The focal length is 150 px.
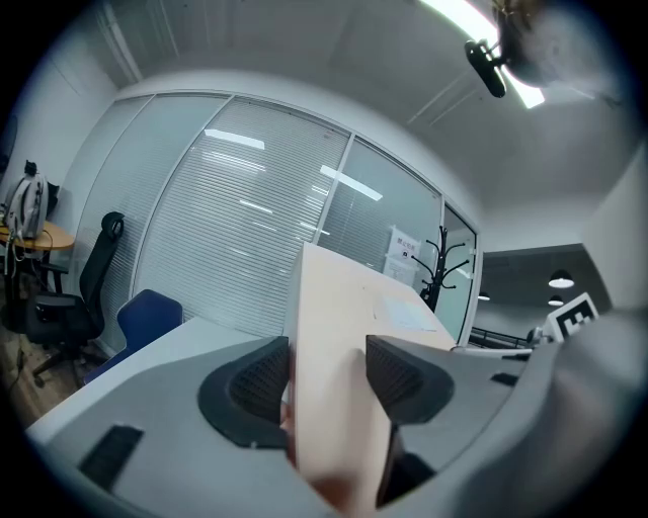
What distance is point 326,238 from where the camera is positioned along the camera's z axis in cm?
92.6

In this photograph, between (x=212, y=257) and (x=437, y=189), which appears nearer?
(x=212, y=257)

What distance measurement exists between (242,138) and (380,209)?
1.096 m

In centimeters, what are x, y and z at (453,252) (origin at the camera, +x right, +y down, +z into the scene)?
(135.7, -7.3, 135.5)

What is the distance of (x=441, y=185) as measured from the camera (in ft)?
4.239

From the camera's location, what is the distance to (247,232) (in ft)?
2.593

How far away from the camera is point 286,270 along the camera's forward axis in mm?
844

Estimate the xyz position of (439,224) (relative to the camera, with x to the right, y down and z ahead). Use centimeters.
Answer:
(107.6, -33.4, 122.9)

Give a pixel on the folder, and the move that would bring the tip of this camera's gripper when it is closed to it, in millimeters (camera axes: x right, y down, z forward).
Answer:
(339, 305), offset (3, -14, 17)

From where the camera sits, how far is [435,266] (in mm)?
1163

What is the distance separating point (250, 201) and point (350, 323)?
910 mm

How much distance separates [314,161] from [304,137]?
0.231 m

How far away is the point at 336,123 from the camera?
969 millimetres

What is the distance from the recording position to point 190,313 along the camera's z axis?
66.7cm

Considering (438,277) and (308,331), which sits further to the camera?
(438,277)

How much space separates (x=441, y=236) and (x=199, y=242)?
4.713 ft

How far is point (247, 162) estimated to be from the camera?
800mm

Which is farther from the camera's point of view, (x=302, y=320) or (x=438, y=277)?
(x=438, y=277)
